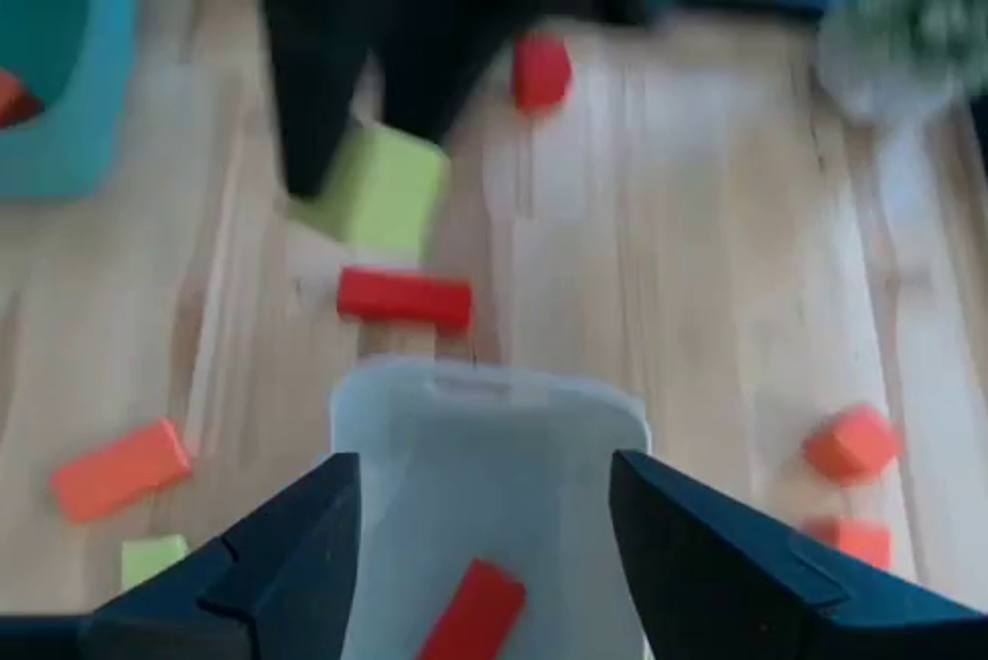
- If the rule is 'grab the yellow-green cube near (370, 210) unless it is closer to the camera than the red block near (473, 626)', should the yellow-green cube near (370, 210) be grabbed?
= no
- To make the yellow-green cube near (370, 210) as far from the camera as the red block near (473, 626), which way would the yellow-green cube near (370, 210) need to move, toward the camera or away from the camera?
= away from the camera
